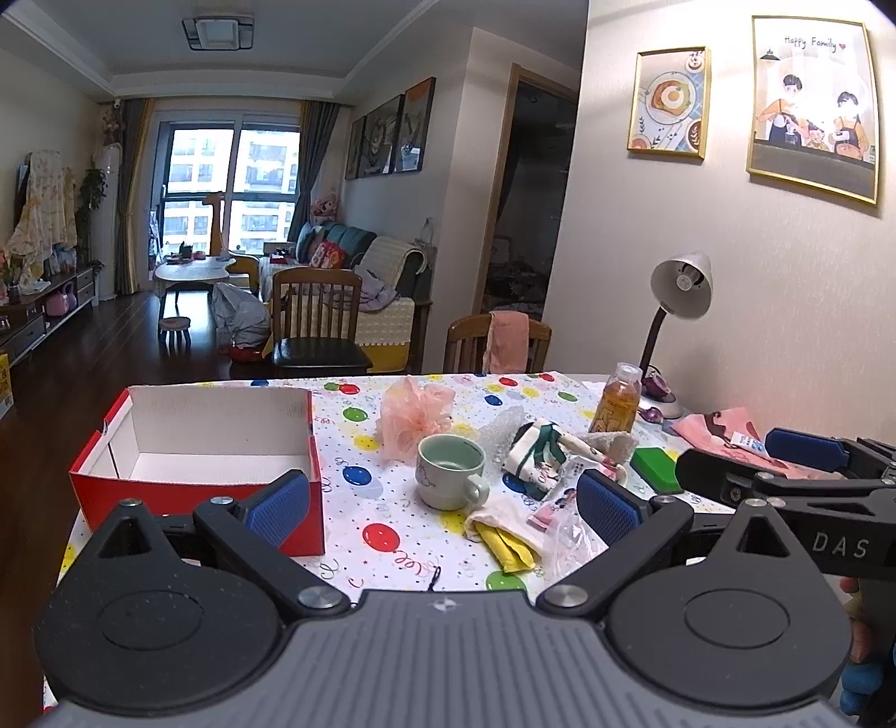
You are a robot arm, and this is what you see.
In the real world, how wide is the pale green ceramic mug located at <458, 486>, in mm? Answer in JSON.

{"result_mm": 84}

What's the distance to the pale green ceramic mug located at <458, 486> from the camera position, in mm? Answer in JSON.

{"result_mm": 502}

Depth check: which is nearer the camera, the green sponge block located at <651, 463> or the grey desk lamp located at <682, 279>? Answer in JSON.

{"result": "green sponge block"}

